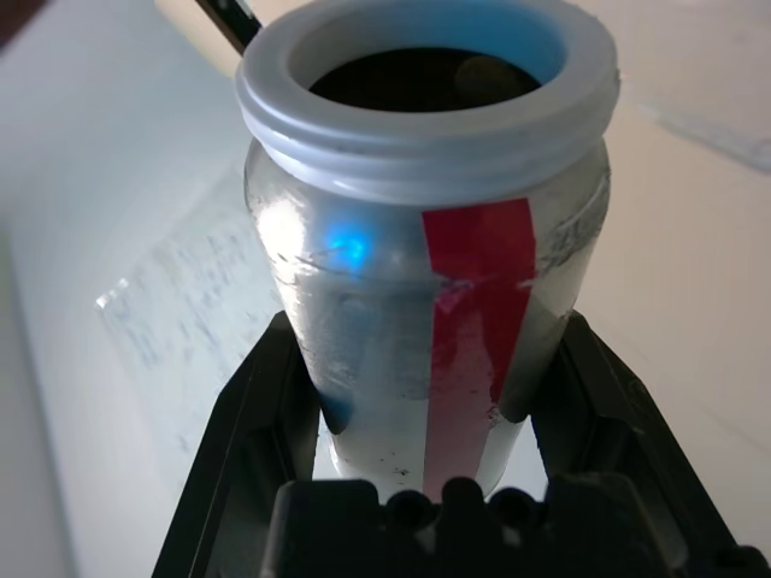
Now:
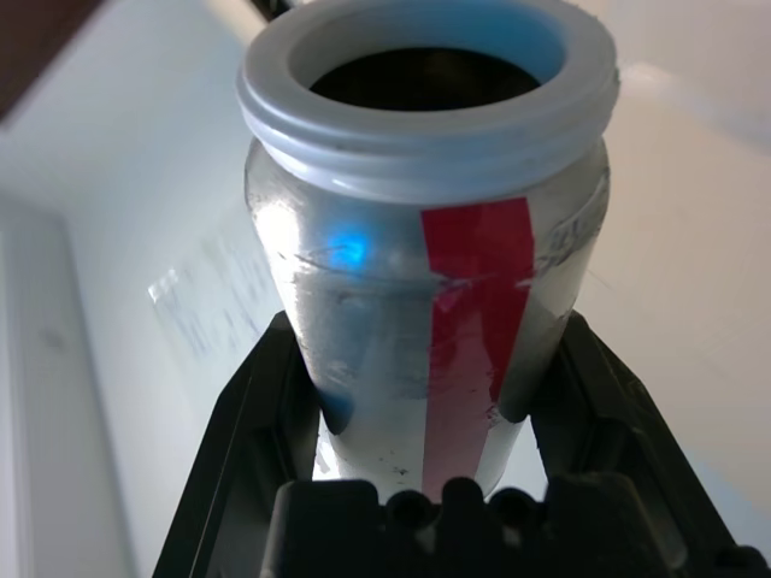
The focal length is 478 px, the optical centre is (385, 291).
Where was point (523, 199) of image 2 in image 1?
on the gripper
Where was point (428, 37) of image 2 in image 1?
moved
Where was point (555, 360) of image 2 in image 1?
on the gripper
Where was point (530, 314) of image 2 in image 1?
on the gripper
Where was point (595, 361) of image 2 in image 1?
on the gripper
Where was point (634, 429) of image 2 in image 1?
on the gripper
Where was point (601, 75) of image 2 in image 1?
on the gripper
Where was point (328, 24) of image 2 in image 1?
on the gripper
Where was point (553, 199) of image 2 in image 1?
on the gripper
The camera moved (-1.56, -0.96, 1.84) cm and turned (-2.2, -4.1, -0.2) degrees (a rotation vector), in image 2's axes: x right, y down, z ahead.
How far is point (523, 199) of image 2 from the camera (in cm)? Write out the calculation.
Match in image 1: it moves with the camera, so can't triangulate
Depth by eye ≈ 5.6 cm
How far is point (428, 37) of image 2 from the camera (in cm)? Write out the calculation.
Match in image 1: it moved, so can't triangulate
Depth by eye ≈ 7.4 cm
